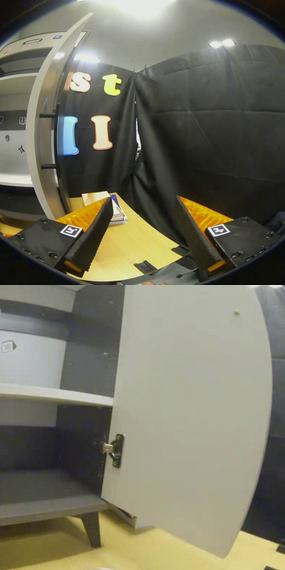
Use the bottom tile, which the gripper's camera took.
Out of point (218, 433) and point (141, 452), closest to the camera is point (218, 433).
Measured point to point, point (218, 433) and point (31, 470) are 44 cm apart.
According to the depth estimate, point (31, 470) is 49 cm from the camera.
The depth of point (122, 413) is 38 cm.
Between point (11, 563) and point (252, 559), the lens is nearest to point (11, 563).
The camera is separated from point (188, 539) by 26 cm.
